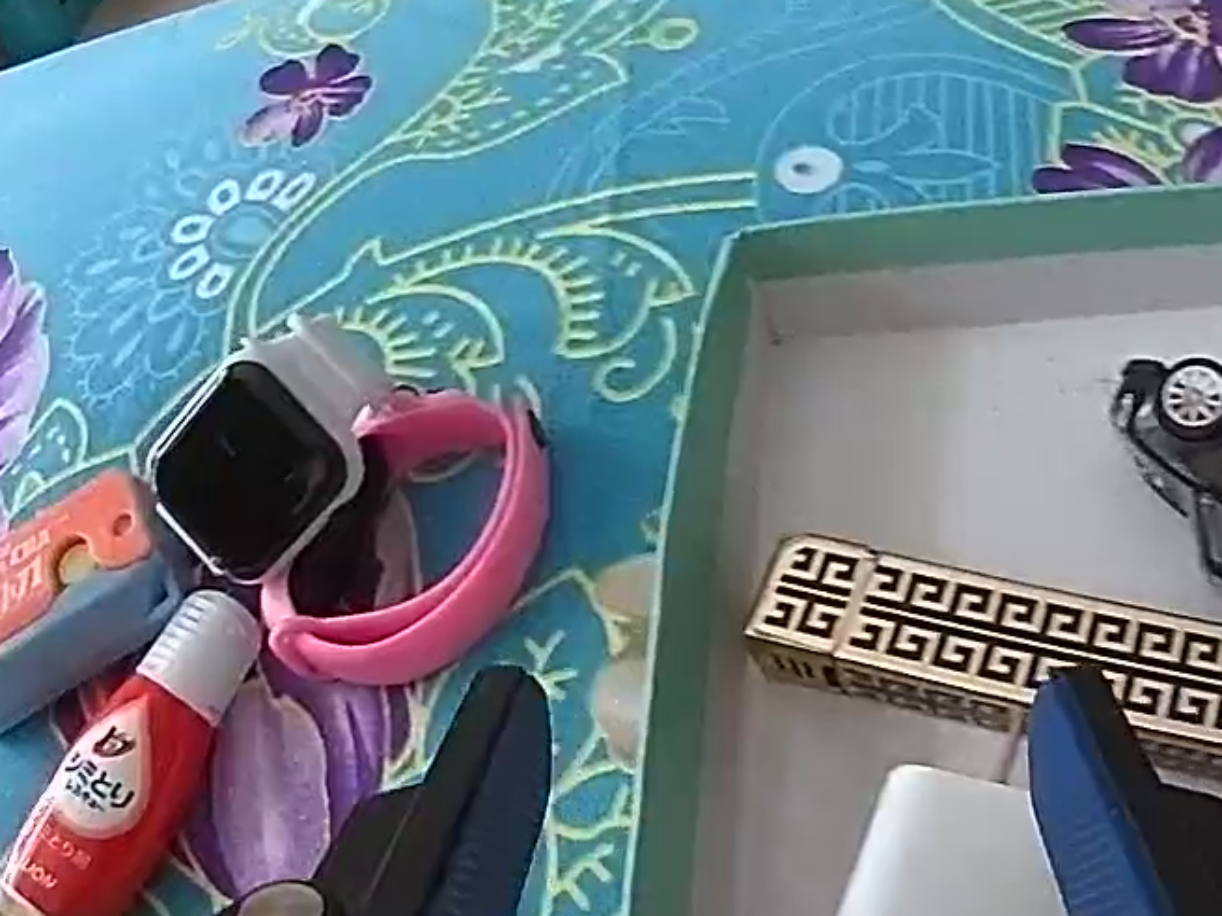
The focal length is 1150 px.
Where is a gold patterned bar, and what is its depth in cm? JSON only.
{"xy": [926, 637], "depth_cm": 16.9}
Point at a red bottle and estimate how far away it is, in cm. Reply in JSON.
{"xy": [96, 831], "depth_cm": 17.0}
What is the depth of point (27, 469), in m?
0.245
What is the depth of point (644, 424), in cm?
22.6
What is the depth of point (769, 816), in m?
0.171
